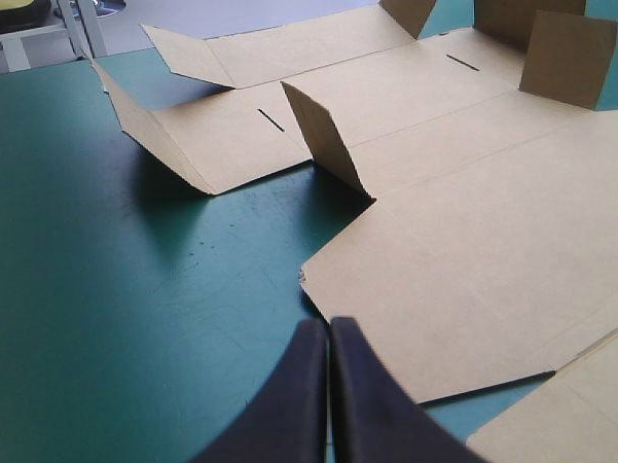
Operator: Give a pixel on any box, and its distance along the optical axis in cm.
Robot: column 492, row 237, 40.1 cm
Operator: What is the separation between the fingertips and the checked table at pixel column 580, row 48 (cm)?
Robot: not in frame
